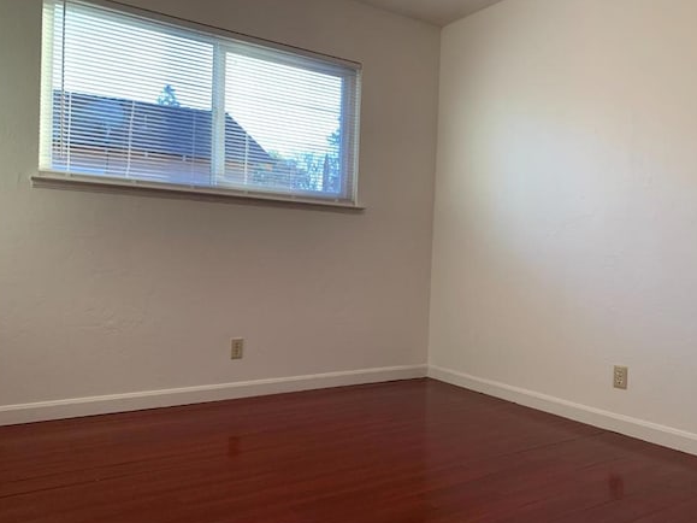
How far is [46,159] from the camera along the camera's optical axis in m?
2.73

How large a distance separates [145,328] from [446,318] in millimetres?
1940

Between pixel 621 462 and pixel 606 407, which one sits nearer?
pixel 621 462

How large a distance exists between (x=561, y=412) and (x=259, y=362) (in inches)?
67.0

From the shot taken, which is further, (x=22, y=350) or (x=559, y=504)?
(x=22, y=350)

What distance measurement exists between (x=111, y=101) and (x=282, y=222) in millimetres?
1092

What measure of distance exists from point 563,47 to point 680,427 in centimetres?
203

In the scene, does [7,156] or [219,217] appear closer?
[7,156]

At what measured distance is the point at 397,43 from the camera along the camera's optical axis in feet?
12.4

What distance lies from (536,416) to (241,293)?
5.76 ft

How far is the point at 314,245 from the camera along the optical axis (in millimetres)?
3486

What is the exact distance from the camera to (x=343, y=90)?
3620 millimetres

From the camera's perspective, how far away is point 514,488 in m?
2.07

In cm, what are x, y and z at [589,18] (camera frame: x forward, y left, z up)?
(301, -126, 127)

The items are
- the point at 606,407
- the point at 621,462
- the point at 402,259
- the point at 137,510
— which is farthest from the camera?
the point at 402,259

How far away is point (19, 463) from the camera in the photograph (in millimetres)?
2153

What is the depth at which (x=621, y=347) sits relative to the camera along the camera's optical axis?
281 cm

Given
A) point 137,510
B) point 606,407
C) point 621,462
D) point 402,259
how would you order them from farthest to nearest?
point 402,259 > point 606,407 > point 621,462 > point 137,510

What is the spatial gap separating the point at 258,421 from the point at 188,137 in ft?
5.02

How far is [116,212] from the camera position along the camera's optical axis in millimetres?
2880

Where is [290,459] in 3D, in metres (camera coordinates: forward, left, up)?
(2.29, 0.23, -0.79)

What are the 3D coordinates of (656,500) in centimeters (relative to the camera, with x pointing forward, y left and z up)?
(199, -108, -84)

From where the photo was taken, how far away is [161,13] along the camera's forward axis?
9.71ft
